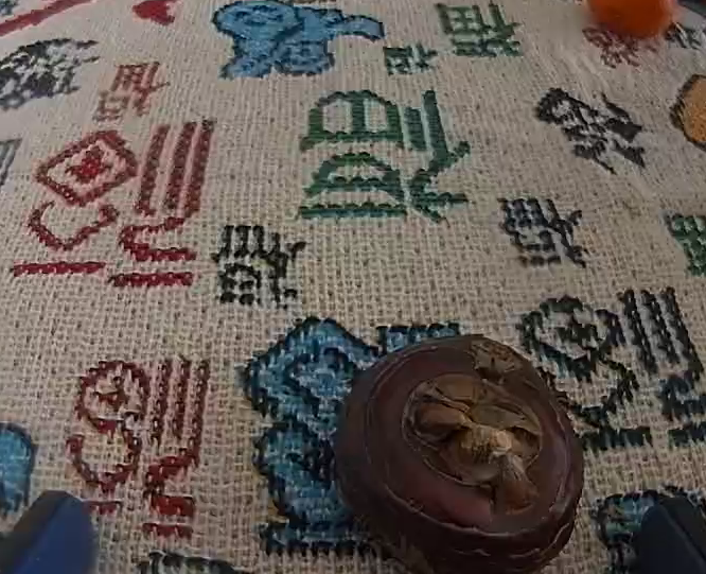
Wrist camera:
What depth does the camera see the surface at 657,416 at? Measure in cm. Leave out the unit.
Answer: 12.2
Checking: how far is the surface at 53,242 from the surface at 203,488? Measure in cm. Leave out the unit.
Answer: 8.0
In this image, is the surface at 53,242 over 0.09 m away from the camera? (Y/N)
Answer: Y
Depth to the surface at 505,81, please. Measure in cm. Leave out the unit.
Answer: 19.6
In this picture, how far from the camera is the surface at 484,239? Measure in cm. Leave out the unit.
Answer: 15.3
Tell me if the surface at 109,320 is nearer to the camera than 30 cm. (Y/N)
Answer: Y
